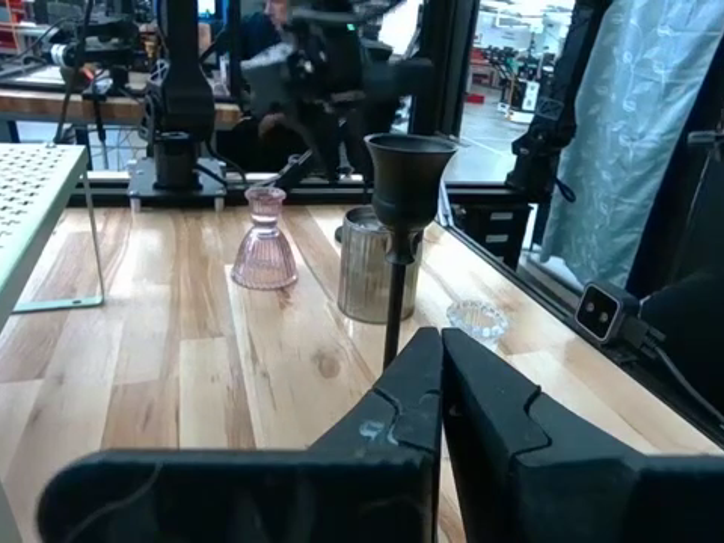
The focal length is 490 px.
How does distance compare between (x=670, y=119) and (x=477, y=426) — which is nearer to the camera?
(x=477, y=426)

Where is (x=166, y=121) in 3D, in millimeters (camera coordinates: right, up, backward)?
(-249, 192, -647)

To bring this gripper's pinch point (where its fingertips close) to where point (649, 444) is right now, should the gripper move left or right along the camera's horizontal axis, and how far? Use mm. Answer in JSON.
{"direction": "right", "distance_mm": 194}

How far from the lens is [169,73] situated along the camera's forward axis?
0.62 m

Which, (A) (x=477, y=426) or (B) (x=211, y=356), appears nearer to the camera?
(A) (x=477, y=426)

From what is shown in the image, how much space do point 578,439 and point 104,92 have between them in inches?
70.44

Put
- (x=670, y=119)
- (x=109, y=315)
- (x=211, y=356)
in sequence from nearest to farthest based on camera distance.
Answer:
(x=211, y=356)
(x=109, y=315)
(x=670, y=119)

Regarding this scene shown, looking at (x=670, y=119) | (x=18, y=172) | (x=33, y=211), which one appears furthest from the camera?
(x=670, y=119)

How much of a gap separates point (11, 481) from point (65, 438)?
36mm

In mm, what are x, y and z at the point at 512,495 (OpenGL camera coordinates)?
(19, -28, -59)

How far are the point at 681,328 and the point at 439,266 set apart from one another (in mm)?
271

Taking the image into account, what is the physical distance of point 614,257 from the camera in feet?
5.22

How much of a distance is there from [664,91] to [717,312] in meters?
1.18

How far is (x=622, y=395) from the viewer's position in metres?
0.39

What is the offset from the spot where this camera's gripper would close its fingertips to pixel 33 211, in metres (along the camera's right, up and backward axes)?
(-0.194, 0.052, -0.167)

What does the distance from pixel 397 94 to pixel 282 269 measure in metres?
0.22

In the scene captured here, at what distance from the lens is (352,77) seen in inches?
16.06

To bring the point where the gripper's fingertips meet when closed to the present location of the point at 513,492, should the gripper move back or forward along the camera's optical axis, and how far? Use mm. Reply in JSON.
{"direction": "back", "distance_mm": 50}

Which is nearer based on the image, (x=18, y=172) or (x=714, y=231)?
(x=18, y=172)

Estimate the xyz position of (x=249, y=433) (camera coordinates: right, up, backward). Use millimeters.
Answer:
(-74, -108, -328)

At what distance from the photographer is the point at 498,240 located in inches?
34.67

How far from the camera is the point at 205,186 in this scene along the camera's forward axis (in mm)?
726

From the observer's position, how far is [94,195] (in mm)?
694

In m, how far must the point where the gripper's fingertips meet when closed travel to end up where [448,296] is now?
0.43

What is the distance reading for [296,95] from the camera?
42.3cm

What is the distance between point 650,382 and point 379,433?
0.43 meters

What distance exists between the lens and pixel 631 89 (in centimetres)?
147.2
